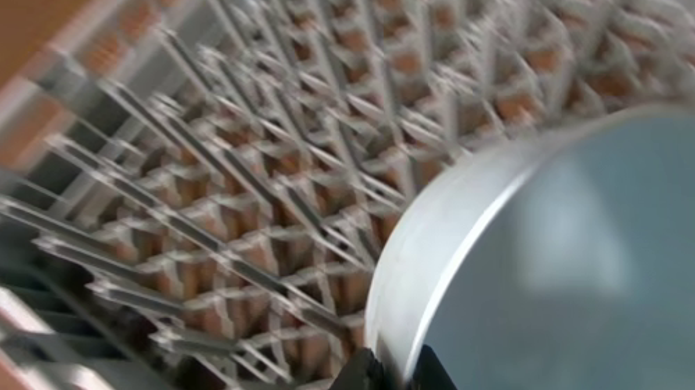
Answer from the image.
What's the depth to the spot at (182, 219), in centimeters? 29 centimeters
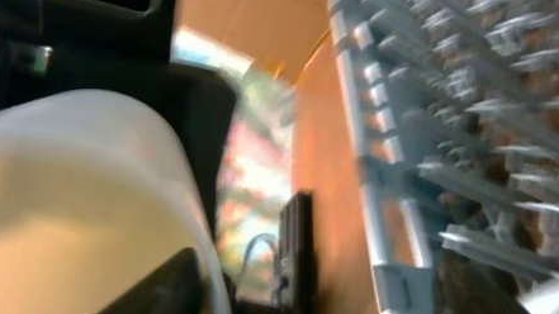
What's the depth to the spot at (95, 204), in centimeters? 10 centimeters
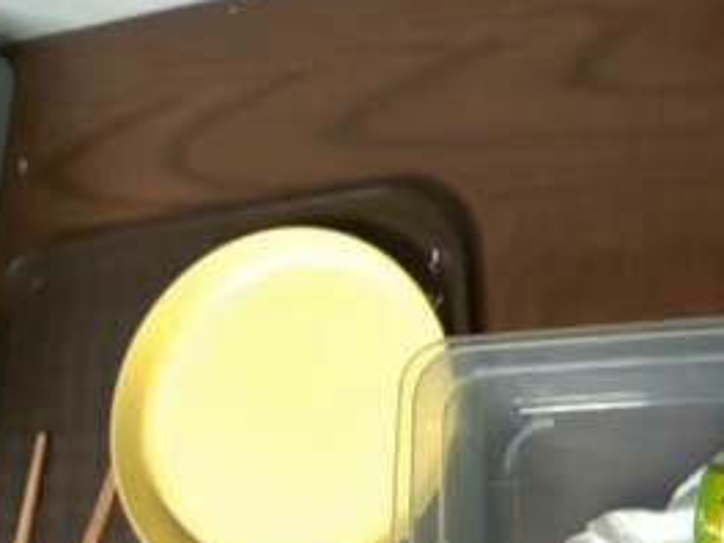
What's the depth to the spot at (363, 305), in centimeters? 45 centimeters
